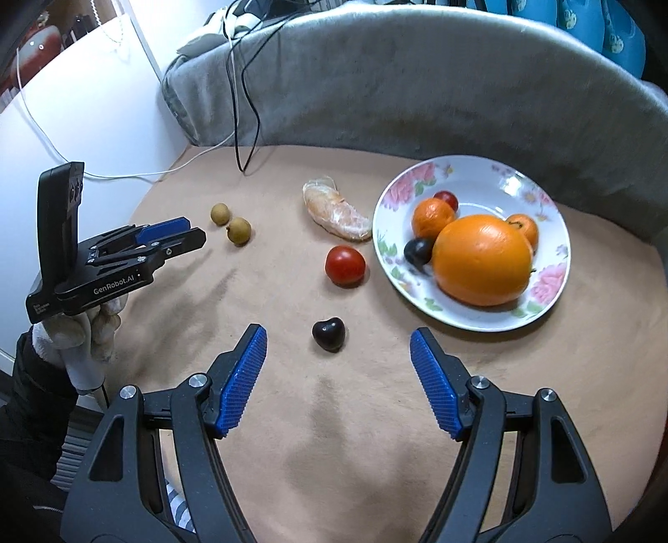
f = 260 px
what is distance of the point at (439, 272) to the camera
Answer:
16.7 cm.
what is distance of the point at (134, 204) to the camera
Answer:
38.1 cm.
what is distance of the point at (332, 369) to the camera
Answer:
17.7 cm.
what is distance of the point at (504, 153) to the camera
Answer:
21.4 cm.
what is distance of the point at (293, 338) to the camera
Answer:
19.7 cm.
